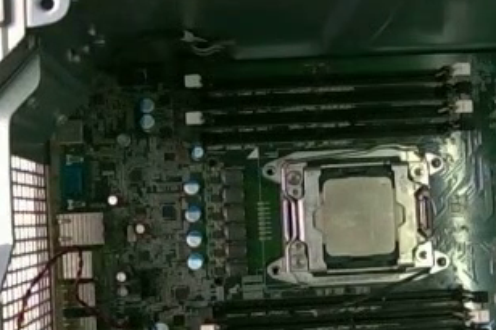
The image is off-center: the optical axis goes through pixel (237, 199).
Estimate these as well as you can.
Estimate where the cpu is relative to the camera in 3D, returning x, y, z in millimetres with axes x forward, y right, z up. [354, 66, -6]
